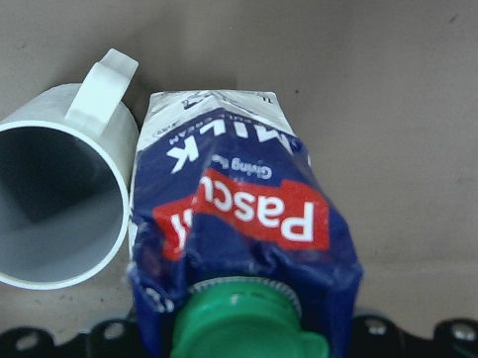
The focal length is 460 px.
[request] What is the current distance between the fingertips and the green cap?
a) 110 millimetres
b) 56 millimetres
c) 28 millimetres
d) 14 millimetres
[reply] b) 56 millimetres
